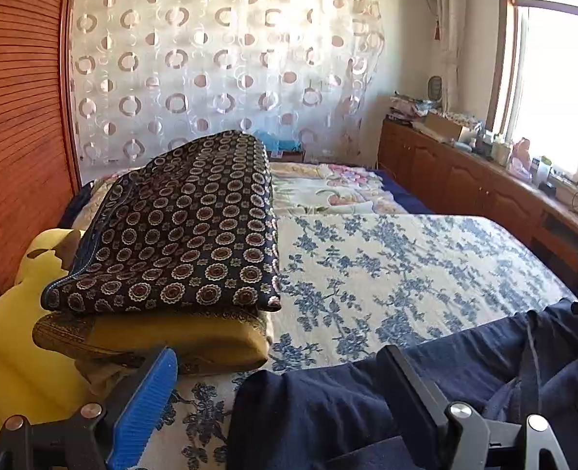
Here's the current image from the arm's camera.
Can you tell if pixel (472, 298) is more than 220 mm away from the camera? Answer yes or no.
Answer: Yes
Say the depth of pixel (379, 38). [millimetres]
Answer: About 1880 mm
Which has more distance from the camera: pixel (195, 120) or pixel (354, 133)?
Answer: Pixel (354, 133)
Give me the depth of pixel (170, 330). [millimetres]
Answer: About 174 mm
